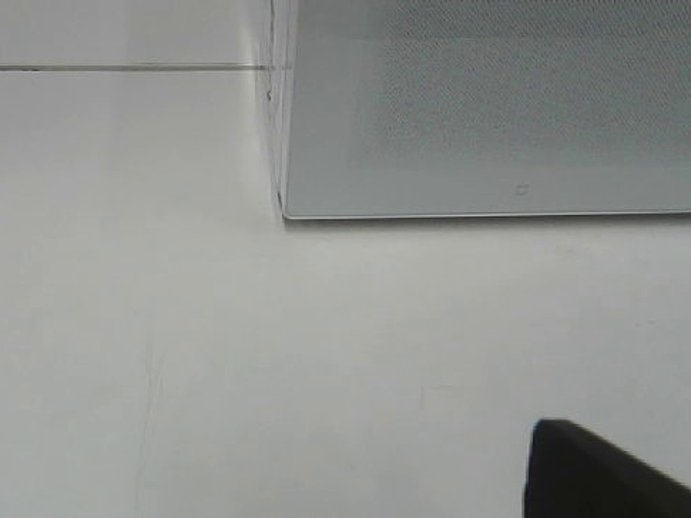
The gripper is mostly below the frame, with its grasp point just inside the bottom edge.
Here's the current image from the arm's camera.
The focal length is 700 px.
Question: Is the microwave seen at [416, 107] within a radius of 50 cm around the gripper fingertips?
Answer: Yes.

